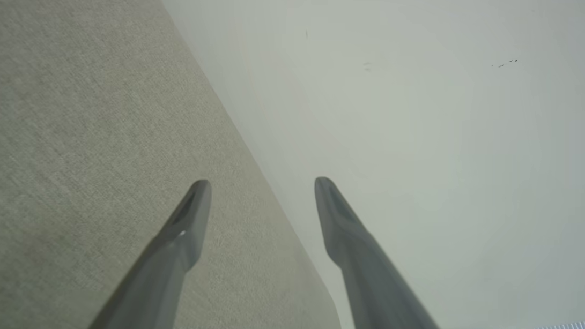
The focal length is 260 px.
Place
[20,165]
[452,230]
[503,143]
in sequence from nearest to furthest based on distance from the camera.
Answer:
[20,165] → [503,143] → [452,230]

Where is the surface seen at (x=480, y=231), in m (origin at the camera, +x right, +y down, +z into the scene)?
(0.561, 0.202, 0.804)

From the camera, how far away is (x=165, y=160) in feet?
0.768

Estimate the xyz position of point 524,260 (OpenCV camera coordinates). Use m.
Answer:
(0.754, 0.312, 0.865)

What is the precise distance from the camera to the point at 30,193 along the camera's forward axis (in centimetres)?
12.9

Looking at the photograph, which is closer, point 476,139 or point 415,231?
point 476,139

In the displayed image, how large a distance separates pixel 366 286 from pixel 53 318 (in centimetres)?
16.5

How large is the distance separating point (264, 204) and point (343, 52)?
346mm

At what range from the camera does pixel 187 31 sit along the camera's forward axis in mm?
515

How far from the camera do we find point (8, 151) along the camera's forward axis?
124 millimetres

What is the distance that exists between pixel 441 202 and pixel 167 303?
2.684 ft

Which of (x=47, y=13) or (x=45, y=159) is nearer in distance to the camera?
(x=45, y=159)

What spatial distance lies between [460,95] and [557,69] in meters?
0.187

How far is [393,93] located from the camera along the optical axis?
586 millimetres

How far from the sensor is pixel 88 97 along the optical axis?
179 mm

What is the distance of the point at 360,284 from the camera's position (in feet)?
0.222

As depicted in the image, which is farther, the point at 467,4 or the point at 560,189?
the point at 560,189

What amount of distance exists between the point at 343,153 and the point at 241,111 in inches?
10.70

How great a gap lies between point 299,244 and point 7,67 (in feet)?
1.683

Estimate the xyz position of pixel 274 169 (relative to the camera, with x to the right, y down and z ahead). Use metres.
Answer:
(-0.050, 0.014, 0.691)

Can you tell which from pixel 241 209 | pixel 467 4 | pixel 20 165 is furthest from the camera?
pixel 467 4

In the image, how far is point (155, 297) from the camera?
0.204 feet

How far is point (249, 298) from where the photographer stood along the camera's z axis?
29.8 cm
